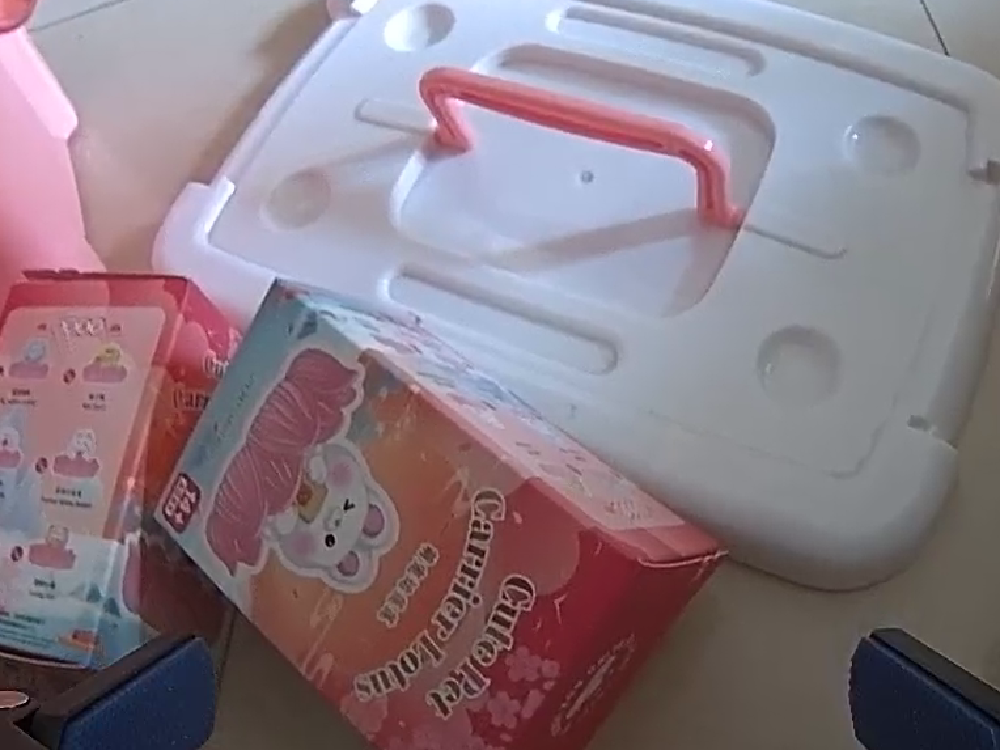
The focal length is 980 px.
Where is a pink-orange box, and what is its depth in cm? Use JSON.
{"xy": [441, 559], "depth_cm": 19.5}
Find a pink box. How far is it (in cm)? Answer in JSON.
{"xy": [49, 566], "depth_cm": 22.3}
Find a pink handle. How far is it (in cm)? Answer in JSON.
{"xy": [441, 87], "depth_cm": 29.3}
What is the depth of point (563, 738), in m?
0.21
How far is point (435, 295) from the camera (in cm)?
30.0
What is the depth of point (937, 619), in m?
0.25
